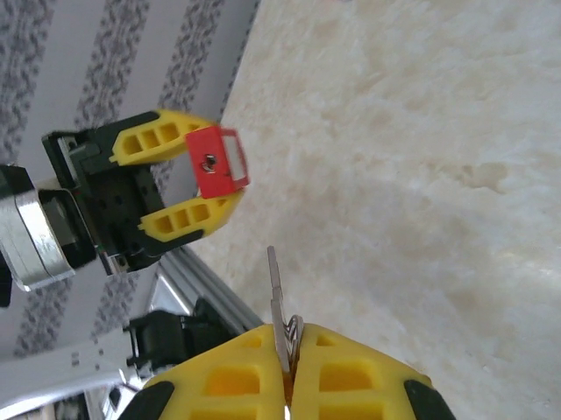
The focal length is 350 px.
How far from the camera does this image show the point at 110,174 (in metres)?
0.22

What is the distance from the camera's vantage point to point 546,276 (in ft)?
0.88

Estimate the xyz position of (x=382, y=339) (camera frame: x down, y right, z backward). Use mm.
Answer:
(131, 107, -359)

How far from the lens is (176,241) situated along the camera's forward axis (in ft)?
0.70

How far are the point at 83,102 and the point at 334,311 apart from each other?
566 mm

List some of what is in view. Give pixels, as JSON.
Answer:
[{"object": "key", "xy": [276, 293]}]

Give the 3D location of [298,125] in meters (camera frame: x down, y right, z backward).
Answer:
(-0.133, 0.027, -0.518)

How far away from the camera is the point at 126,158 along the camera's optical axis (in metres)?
0.21

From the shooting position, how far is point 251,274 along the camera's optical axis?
541 mm

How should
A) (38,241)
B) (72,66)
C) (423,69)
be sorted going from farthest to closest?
(72,66), (423,69), (38,241)

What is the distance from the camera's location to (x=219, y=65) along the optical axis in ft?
2.44

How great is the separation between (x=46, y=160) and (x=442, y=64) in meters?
0.64

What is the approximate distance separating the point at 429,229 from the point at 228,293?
0.35 metres

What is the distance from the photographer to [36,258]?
0.16 m

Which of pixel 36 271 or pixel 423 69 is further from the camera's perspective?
pixel 423 69

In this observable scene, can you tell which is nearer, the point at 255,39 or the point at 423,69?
the point at 423,69

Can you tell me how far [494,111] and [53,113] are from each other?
662mm

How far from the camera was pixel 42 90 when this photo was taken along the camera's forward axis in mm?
577
